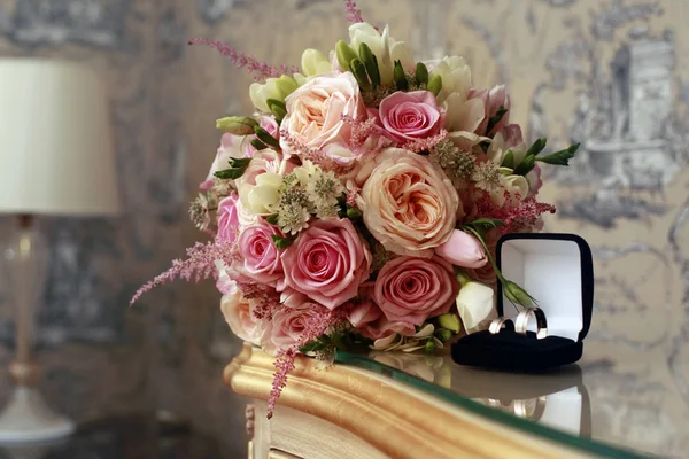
> How do the white freesia flower @ (457, 94) and the open ring box lid compare in size? Which is bigger?
The open ring box lid.
> Find the true width of the cream rose @ (408, 203). Use cm.
7.1 cm.
> Need to know how long the pair of gold rings is before moving on. Use cm.
3.5 cm.
> Checking: how far is the white freesia flower @ (457, 94) from my camera right now? Use cm.
89.3 cm.
> In this image, is the pink astilbe sprig @ (307, 336) narrower than 4 cm?
Yes.
